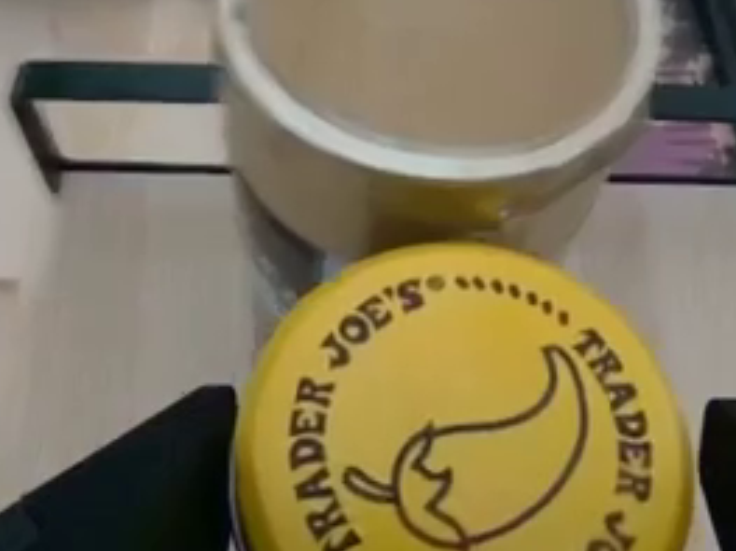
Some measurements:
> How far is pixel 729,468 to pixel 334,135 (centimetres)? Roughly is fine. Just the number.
6
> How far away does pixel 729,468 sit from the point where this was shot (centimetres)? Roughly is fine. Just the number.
10
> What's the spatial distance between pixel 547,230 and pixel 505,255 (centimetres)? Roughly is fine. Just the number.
2
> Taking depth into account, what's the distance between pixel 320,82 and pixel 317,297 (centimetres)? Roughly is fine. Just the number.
3
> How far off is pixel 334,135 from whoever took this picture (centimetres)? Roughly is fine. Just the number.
11
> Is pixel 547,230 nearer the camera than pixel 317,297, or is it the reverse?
pixel 317,297
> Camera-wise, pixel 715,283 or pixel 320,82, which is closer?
pixel 320,82
